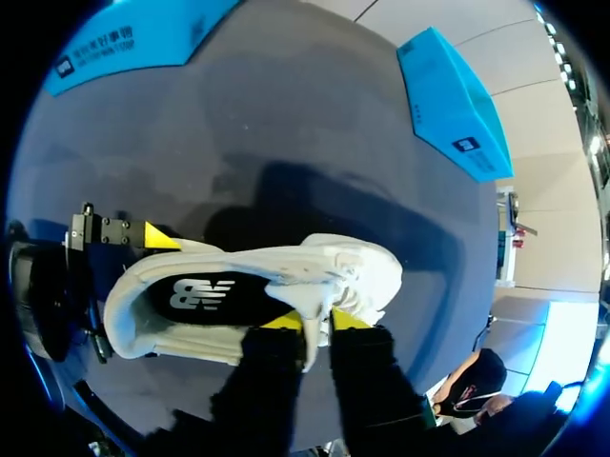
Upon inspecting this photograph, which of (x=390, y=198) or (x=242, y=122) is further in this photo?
(x=390, y=198)

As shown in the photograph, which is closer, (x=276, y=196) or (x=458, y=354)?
(x=276, y=196)

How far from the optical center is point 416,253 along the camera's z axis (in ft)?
1.043

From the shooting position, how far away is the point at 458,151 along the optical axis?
0.345 meters

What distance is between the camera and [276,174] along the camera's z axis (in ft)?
0.704

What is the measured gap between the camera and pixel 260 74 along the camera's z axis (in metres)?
0.199

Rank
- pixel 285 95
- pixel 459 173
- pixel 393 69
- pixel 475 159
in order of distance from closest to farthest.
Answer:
pixel 285 95 < pixel 393 69 < pixel 475 159 < pixel 459 173

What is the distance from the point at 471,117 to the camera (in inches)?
8.66

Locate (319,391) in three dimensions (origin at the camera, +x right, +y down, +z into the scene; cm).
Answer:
(0.2, 23.9, 23.6)

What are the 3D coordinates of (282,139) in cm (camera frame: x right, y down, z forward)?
(-4.2, -11.2, 21.6)

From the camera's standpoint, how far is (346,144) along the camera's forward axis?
256 millimetres

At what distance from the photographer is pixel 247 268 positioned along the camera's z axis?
116mm

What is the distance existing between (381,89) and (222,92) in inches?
11.06

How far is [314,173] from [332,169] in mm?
27

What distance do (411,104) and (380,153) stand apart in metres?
0.182

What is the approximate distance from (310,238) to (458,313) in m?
0.488

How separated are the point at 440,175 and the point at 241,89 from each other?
0.403m

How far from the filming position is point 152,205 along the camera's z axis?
0.504ft

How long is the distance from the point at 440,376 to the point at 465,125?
66.0cm

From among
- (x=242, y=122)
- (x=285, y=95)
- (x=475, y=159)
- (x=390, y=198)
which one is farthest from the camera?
(x=475, y=159)

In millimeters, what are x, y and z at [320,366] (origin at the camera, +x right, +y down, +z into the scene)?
(3, 184, 237)

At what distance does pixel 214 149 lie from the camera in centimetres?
18.3

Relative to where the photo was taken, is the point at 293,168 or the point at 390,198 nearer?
the point at 293,168
